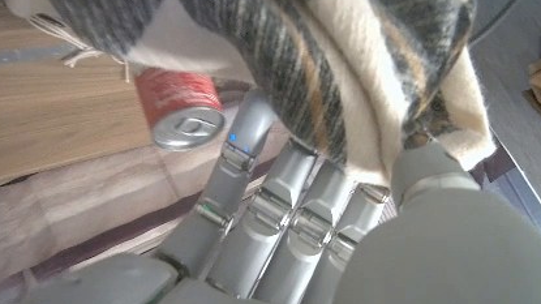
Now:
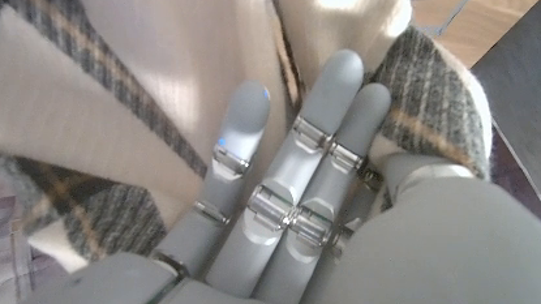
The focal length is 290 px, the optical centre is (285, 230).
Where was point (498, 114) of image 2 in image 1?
hidden
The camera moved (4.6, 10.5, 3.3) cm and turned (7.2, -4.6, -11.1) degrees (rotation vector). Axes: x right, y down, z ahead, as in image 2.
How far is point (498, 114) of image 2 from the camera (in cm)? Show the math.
Match in image 1: hidden, so can't triangulate
Estimated depth ≈ 181.4 cm
